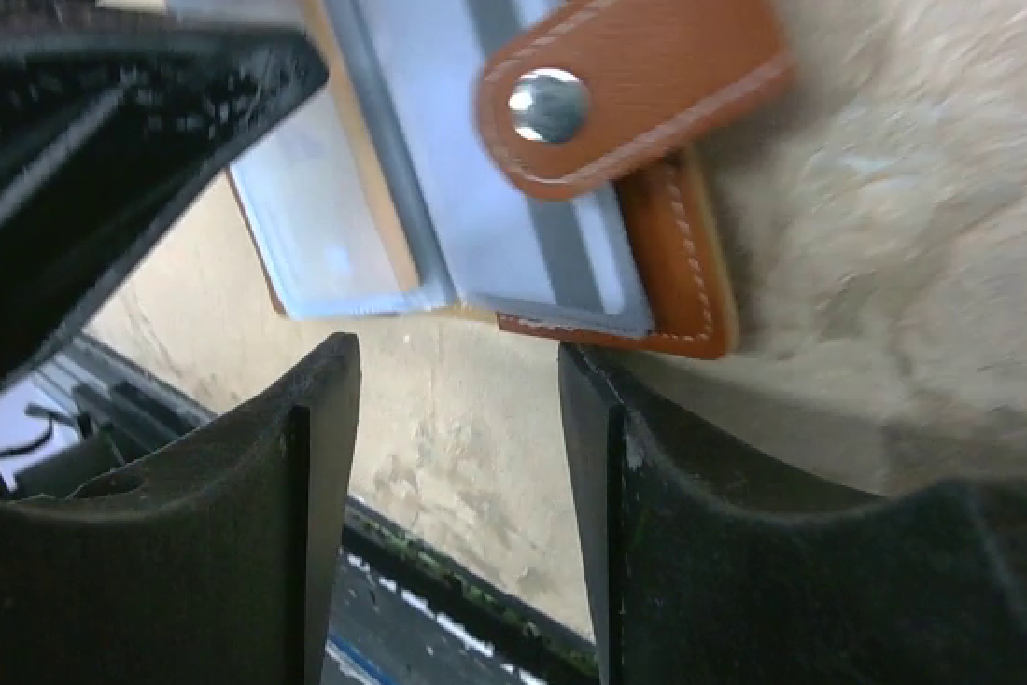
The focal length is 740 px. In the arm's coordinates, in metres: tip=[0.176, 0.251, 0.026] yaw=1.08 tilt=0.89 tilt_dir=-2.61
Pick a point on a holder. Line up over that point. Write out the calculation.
Holder: pixel (417, 131)
Where the gripper would land: (493, 331)
Error right in the picture ~ -0.015 m
Error up in the picture ~ 0.042 m
Picture right, in the arm's axes = (cos(yaw), sin(yaw)) = (cos(1.08), sin(1.08)) = (0.471, 0.882)
Picture up, in the arm's axes = (-sin(yaw), cos(yaw)) = (-0.882, 0.471)
Move = error right * picture right + error up * picture up = -0.015 * (0.471, 0.882) + 0.042 * (-0.882, 0.471) = (-0.044, 0.007) m
New position = tip + move = (0.176, 0.251) + (-0.044, 0.007) = (0.132, 0.258) m
Length of the move = sqrt((-0.044)**2 + 0.007**2) = 0.045 m
Lined up to begin with (within 0.02 m)? 0.045 >= 0.02, so no
